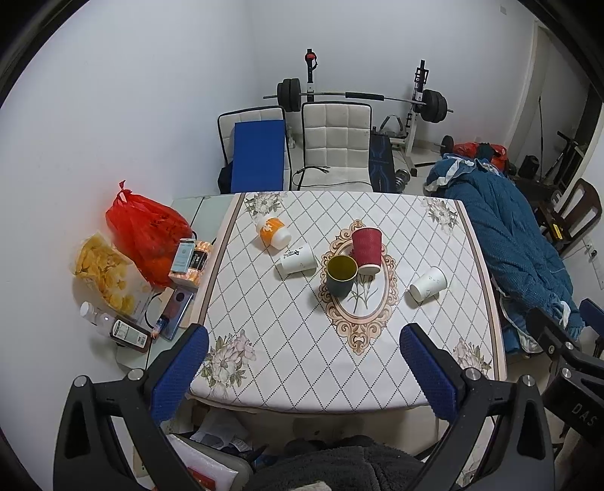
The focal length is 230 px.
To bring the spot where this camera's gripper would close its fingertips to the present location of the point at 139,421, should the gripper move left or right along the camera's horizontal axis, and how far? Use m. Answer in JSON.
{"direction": "left", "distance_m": 0.052}

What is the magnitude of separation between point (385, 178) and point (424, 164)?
773 mm

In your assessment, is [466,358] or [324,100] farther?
[324,100]

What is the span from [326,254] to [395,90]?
2.093m

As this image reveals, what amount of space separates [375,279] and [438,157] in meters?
2.364

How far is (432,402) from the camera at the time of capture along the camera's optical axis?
7.4 cm

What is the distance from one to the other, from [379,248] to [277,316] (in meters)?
0.318

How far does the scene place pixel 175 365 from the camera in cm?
8.0

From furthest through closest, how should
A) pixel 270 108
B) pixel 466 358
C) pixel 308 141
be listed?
pixel 308 141 > pixel 270 108 > pixel 466 358

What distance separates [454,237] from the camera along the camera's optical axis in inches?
26.10

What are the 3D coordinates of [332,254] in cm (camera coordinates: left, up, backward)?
(-8.4, 0.4, -65.7)

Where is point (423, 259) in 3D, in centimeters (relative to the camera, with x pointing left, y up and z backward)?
(-36.0, -0.9, -62.7)

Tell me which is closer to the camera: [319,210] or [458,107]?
[319,210]

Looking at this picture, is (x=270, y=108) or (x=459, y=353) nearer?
(x=459, y=353)

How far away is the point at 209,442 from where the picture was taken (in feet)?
2.368

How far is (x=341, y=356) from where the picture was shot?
0.501 meters

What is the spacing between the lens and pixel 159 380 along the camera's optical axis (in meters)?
0.067

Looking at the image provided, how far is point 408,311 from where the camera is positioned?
0.548 meters

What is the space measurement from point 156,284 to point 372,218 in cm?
71.9

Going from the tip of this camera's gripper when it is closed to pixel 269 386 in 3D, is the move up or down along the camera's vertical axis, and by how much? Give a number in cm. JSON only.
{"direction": "down", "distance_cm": 26.4}

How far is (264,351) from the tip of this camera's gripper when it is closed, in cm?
44.4

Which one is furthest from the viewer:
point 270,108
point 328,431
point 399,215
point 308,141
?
point 308,141

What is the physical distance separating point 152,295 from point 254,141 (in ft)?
3.118

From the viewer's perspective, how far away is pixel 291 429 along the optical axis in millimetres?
924

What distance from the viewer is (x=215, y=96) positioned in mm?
1024

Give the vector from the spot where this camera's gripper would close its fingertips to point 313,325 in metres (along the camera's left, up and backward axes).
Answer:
(-0.024, -0.133, -0.419)

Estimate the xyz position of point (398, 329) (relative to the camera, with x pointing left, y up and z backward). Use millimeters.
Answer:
(-238, -181, -523)
